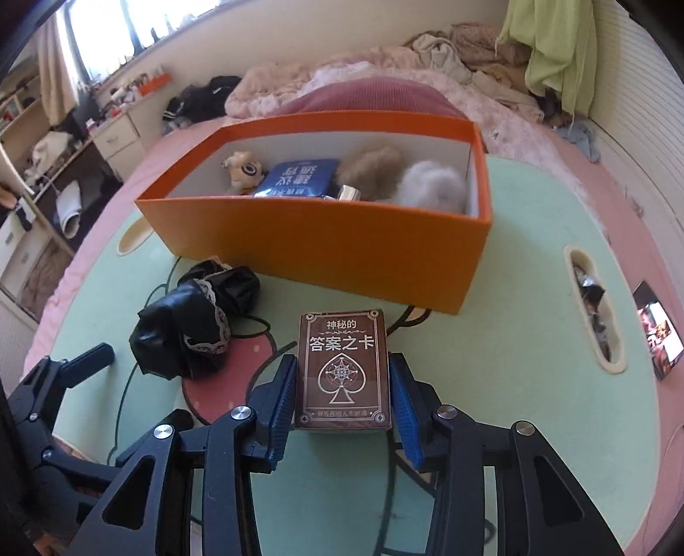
### Estimate depth: the small plush toy @ column 243, row 169.
249 mm

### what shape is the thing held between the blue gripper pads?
It's a small rectangular box.

### Would the orange box @ column 325, row 241 be farther from the viewpoint than the spot at column 350, row 427? Yes or no?
yes

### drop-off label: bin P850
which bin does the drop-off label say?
P850

### So which is further, the spot at column 265, row 410 or the spot at column 359, row 438?
the spot at column 359, row 438

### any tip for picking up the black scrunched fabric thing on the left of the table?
Pinch a fold of the fabric and lift gently

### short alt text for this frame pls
Gripper around a card box near an open orange bin

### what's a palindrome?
It's a word or phrase that reads the same forwards and backwards, like 'level'.

### Measure how far the orange box @ column 325, row 241 and the brown card box @ column 343, row 371 are from each other.
68 mm

